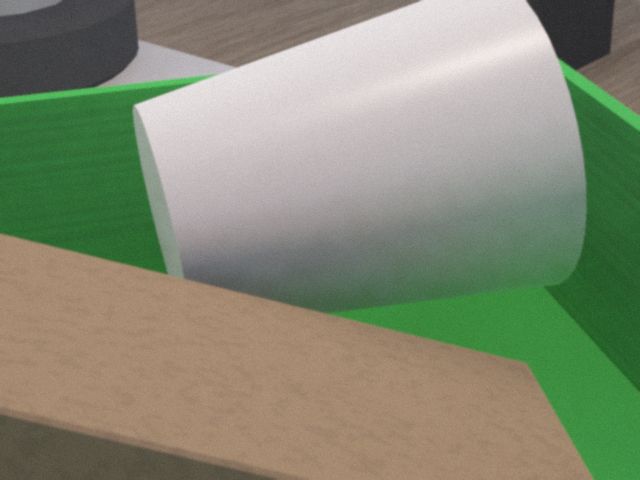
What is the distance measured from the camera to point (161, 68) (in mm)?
608

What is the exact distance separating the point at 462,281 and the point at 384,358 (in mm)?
62

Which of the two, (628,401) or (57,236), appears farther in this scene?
(57,236)

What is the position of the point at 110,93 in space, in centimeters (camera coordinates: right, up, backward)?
(-6.0, 4.2, -36.1)

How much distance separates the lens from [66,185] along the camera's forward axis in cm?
37.0

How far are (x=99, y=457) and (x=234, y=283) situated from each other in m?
0.11

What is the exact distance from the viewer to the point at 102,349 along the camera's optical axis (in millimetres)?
218

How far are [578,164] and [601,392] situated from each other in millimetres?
81

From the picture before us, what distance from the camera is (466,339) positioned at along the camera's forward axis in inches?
14.71

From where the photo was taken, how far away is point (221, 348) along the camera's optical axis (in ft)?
0.77

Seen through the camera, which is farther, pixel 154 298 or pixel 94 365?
pixel 154 298

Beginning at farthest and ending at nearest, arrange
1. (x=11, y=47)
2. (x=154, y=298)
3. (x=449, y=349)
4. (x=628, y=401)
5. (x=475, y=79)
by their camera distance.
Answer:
(x=11, y=47) → (x=628, y=401) → (x=475, y=79) → (x=449, y=349) → (x=154, y=298)

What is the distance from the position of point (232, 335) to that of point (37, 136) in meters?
0.14

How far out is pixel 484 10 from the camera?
30.6 cm

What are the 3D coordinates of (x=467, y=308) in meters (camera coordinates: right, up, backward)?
(0.046, -0.021, -0.390)

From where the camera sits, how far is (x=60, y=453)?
0.605 feet

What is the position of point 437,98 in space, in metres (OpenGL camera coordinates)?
(0.027, 0.033, -0.293)

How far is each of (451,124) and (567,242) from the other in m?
0.04

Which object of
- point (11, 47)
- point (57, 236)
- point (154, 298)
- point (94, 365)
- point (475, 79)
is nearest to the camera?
point (94, 365)

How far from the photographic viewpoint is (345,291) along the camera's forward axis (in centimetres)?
30.5

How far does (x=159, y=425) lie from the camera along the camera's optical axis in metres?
0.19

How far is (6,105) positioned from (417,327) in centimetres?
13.6

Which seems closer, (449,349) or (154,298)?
(154,298)
